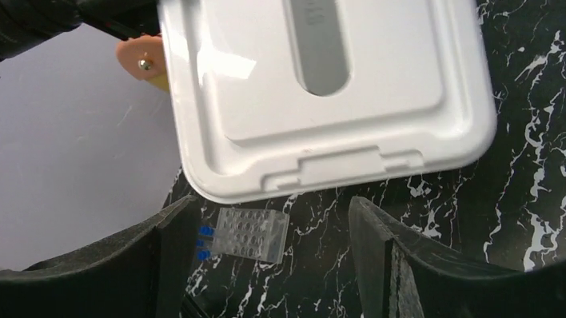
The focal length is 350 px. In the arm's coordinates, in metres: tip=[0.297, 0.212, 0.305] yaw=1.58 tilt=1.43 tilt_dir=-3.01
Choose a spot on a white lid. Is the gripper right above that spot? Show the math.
White lid: pixel (277, 140)
Going straight down, the gripper lands at: (477, 285)
Offset right in the picture ≈ -0.039 m
Offset up in the picture ≈ 0.070 m
Picture right, in the arm's axes = (cos(yaw), sin(yaw)) = (cos(1.58), sin(1.58)) = (-0.009, 1.000)
Picture up, in the arm's axes = (-sin(yaw), cos(yaw)) = (-1.000, -0.009)
Move = offset right × picture right + offset up × picture up = -0.039 × (-0.009, 1.000) + 0.070 × (-1.000, -0.009) = (-0.070, -0.040) m
Target = tip + move = (0.297, 0.212) + (-0.070, -0.040) = (0.227, 0.172) m
Length of the move = √((-0.070)² + (-0.040)²) = 0.081 m
Lined up (within 0.02 m)? 0.081 ≥ 0.02, so no
